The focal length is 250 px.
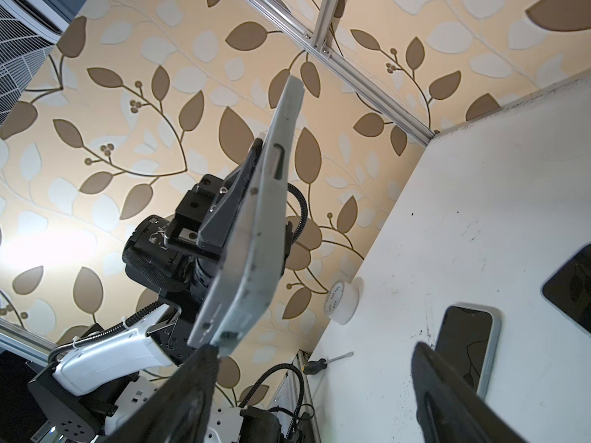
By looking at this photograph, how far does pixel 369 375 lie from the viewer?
1.434 feet

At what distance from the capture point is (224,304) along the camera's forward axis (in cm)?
7.8

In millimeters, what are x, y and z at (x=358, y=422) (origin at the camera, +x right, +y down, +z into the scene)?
(105, 308, 407)

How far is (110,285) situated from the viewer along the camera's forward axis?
70.3cm

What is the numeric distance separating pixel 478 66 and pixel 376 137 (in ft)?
1.028

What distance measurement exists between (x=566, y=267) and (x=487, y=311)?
3.75 inches

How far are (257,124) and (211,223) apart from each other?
0.593 metres

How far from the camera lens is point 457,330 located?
31.4 cm

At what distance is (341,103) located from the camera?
73.8 centimetres

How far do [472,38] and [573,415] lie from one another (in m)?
0.536

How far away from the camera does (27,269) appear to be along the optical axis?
0.683 metres

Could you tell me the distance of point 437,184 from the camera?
548 mm

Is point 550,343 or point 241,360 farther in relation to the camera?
point 241,360

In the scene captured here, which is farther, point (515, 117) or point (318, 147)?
point (318, 147)

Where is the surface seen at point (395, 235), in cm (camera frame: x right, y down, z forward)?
(25.1, 3.3, 60.3)

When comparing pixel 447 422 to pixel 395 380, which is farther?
pixel 395 380

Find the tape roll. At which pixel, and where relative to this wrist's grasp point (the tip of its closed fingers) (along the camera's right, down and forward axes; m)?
[341,301], offset (0.108, 0.130, 0.496)

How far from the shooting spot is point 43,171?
2.200 feet
